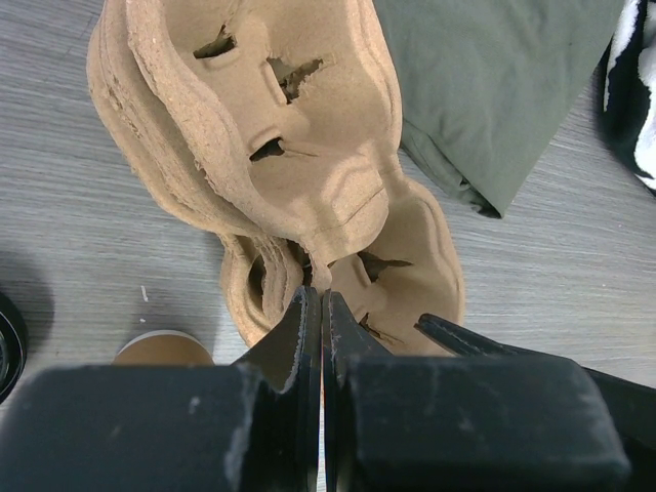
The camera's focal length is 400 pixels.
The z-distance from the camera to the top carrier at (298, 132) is 185 millimetres.
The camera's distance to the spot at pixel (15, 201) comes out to 210 millimetres.
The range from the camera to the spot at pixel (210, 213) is 143 millimetres.
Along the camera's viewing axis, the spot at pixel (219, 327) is 272 millimetres out.
